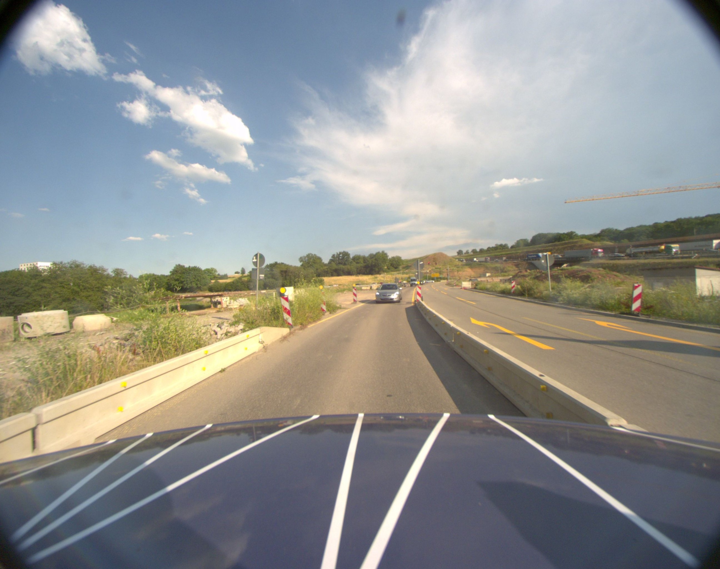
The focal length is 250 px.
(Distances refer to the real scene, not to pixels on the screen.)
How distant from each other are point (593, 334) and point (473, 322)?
3533 mm

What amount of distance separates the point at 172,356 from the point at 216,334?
1778mm

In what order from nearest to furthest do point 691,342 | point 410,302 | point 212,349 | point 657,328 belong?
point 212,349 → point 691,342 → point 657,328 → point 410,302

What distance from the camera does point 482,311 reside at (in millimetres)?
13181

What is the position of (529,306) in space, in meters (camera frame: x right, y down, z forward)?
(10.01, 1.11, 15.04)

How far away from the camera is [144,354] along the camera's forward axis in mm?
4015

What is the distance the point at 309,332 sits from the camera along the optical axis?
8.81 m

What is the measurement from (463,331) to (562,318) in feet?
17.9

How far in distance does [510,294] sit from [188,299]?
84.2ft

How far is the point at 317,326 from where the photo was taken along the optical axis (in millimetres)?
10119

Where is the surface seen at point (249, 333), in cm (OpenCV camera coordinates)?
(-307, 126, 691)

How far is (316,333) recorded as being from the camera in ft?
28.3

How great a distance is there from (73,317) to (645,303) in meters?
25.9

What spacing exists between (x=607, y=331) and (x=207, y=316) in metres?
19.1

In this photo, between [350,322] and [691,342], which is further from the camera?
[350,322]

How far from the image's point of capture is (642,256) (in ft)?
253

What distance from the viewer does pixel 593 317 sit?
10698mm

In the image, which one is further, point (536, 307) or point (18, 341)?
point (536, 307)

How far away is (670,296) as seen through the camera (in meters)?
10.2

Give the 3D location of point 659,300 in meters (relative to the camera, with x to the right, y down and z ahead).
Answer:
(12.31, 0.53, 10.46)

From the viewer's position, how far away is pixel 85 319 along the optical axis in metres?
12.1

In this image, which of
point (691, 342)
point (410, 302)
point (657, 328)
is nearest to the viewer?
point (691, 342)

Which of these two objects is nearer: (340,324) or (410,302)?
(340,324)
